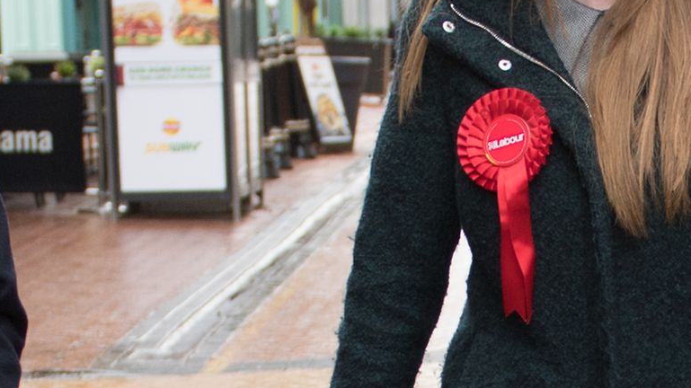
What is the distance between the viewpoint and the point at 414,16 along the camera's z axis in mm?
2614

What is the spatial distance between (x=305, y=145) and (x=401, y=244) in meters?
16.1

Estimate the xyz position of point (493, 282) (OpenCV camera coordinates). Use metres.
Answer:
(0.20, 0.12, 2.44)

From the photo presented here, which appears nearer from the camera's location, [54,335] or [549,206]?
[549,206]

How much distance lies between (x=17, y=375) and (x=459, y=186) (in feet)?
2.15

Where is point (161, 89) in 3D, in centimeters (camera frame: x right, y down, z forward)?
(-138, -78, 1324)

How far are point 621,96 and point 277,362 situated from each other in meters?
5.81

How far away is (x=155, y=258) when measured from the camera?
452 inches

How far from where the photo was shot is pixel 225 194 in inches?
525

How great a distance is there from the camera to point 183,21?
13.2 m

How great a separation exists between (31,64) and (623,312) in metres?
16.0

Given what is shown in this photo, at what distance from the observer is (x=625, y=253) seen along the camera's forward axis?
7.72ft

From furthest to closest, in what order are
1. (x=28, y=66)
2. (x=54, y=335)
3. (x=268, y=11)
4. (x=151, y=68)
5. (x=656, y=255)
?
(x=268, y=11)
(x=28, y=66)
(x=151, y=68)
(x=54, y=335)
(x=656, y=255)

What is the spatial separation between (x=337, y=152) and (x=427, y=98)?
1651cm

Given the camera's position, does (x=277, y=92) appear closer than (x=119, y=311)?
No

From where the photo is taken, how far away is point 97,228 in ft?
42.6

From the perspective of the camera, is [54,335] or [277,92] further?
[277,92]

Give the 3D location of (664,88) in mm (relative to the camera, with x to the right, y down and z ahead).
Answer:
(421, -141, 2391)

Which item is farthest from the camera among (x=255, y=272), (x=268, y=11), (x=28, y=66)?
(x=268, y=11)

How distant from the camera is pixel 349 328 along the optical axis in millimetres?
2560

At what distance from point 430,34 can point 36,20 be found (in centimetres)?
2365

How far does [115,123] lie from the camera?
13.3 m

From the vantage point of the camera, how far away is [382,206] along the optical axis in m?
2.57
